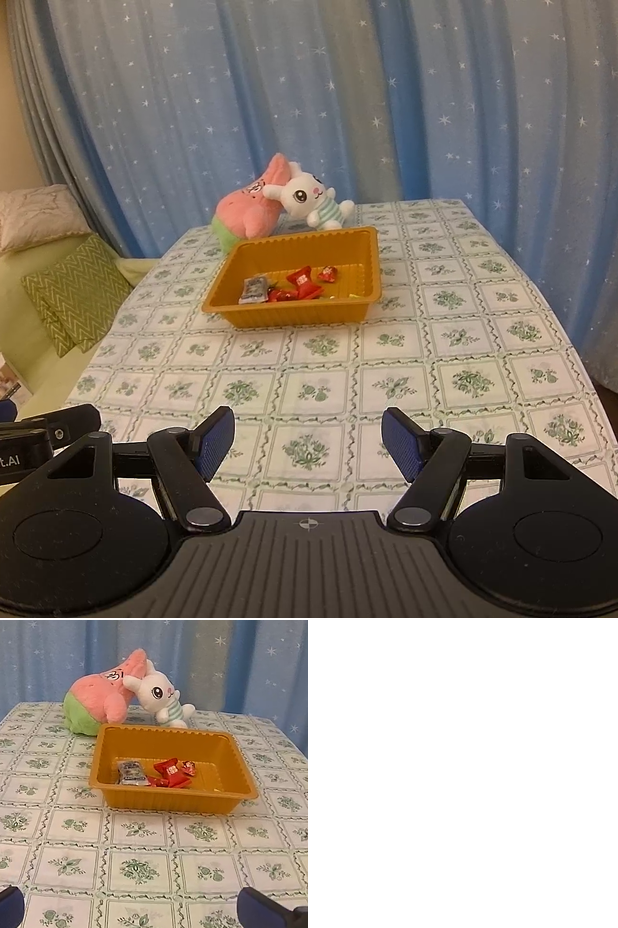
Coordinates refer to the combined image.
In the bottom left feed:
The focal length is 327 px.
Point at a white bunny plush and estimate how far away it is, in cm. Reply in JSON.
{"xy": [162, 695], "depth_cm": 71.5}
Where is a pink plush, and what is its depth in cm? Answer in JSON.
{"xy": [101, 698], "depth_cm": 67.7}
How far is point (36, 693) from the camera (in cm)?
110.3
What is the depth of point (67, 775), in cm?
61.0
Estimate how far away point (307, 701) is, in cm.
93.4
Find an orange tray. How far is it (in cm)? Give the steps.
Pixel: (175, 798)
Endpoints: (91, 764), (251, 774)
Size in the image = sqrt((251 - 91)**2 + (774 - 764)**2) = 160 px
Physical size ~ 27.4 cm
Depth = focal length * physical size / size in the image = 327 * 27.4 / 160 = 56.0 cm
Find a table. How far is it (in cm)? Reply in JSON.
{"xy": [140, 866], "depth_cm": 44.7}
